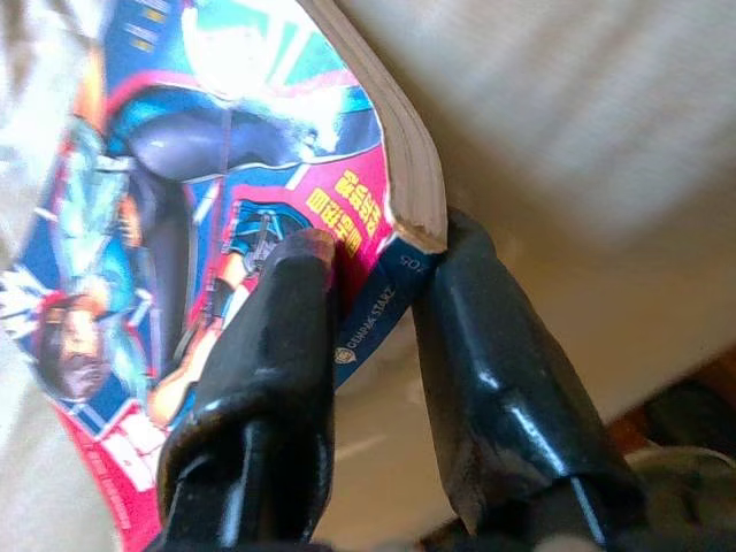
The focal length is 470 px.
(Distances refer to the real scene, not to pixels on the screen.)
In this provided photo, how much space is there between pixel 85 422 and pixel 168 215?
0.105m

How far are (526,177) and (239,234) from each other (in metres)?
0.078

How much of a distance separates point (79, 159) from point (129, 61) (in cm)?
5.0

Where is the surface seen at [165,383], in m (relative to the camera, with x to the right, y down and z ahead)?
(-0.070, 0.040, 0.162)

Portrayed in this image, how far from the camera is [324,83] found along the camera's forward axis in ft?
0.350

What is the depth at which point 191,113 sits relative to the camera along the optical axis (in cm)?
14.0

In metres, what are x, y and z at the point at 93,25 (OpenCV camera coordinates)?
(-0.094, -0.086, 0.159)

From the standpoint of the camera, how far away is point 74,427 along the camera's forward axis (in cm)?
19.8

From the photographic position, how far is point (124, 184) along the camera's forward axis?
0.167 metres

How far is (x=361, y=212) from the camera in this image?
0.095 metres

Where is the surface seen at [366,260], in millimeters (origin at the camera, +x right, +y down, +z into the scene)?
(0, -2, 79)

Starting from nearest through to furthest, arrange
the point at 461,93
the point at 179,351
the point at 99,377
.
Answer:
the point at 461,93, the point at 179,351, the point at 99,377

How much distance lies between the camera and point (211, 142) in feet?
0.447

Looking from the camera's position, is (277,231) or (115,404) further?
(115,404)

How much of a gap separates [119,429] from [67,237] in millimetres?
82

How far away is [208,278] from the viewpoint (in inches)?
5.63

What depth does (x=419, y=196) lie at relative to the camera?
7.8 cm

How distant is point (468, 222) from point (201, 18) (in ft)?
0.335

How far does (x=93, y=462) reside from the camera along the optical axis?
0.197m

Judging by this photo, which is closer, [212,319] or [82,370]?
[212,319]

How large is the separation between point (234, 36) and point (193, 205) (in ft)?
0.169

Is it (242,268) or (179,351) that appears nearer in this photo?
(242,268)

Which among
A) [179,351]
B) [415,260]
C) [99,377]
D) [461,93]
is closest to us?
[415,260]
